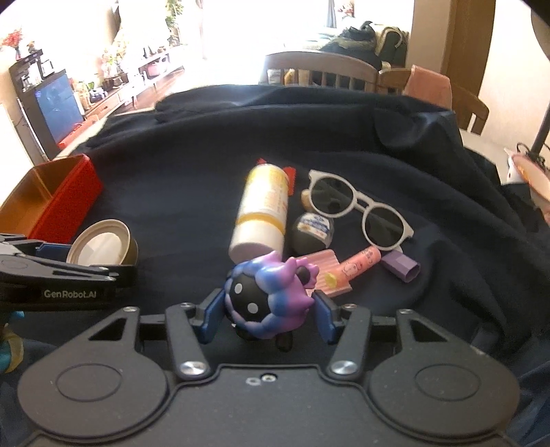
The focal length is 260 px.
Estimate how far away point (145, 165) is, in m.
0.341
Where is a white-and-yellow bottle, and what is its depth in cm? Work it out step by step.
Position in the image: (263, 213)
Endpoints: (237, 212), (287, 217)
Span in pixels = √((287 - 237)² + (217 - 212)²) = 50 px
Real span ≈ 4.4 cm
Depth = focal length × real span / span in pixels = 260 × 4.4 / 50 = 22.9 cm
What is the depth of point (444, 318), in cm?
17.9
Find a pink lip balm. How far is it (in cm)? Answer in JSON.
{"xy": [358, 265], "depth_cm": 21.2}
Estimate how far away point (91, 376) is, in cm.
4.4
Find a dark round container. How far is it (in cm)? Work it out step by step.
Position in the image: (313, 230)
Endpoints: (291, 234), (333, 235)
Span in pixels = √((333 - 291)² + (235 - 234)²) = 42 px
Real span ≈ 3.9 cm
Depth = focal length × real span / span in pixels = 260 × 3.9 / 42 = 24.1 cm
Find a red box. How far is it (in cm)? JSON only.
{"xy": [69, 203], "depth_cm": 26.1}
